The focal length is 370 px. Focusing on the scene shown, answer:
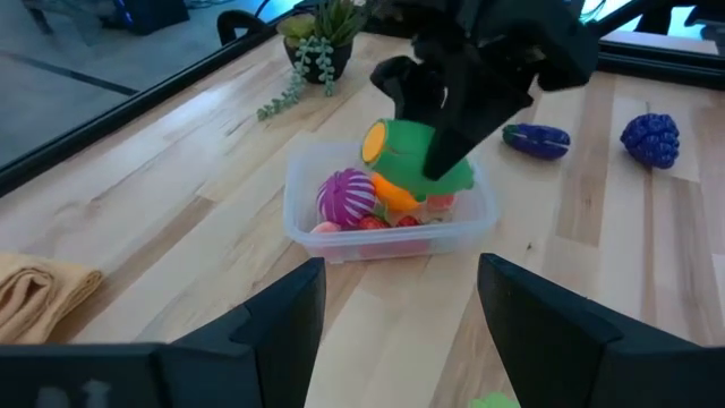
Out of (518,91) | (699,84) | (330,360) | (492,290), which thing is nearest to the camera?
(492,290)

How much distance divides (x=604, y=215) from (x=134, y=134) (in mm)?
560

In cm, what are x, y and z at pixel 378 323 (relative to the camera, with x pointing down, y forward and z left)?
(9.0, 28.5, -1.0)

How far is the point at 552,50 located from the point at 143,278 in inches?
13.83

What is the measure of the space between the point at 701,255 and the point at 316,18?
1.652ft

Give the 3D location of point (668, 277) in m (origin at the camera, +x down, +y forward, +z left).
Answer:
(0.058, 0.305, -0.254)

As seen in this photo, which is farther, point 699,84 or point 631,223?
point 699,84

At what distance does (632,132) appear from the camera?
15.56 inches

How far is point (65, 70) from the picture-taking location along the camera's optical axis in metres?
2.779

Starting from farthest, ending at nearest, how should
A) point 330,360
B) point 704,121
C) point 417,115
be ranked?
point 704,121, point 417,115, point 330,360

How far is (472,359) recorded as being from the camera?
26.3 cm

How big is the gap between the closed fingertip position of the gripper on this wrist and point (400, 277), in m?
0.209

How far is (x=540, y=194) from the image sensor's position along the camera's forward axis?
378 mm

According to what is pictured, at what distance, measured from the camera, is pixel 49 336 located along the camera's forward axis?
11.17 inches

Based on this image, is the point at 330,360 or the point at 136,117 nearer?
the point at 330,360

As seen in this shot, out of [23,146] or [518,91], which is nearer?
[518,91]

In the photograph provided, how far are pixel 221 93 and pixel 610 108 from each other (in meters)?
0.547

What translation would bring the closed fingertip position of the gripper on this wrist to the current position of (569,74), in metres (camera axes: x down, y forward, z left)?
(-0.093, 0.092, -0.102)

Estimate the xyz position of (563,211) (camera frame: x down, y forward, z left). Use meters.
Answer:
(0.003, 0.360, -0.195)

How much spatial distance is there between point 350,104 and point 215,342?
1.585 ft

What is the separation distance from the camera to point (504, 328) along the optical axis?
8.9cm

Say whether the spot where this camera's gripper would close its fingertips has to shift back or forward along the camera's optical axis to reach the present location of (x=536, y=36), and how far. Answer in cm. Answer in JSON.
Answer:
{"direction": "forward", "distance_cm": 7.5}

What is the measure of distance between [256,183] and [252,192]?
14 mm

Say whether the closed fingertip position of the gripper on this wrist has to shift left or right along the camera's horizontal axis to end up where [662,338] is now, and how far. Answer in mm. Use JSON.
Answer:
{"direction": "right", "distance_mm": 38}

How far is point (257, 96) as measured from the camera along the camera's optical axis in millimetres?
536

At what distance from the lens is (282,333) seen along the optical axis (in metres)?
0.069

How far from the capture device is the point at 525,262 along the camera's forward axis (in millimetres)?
320
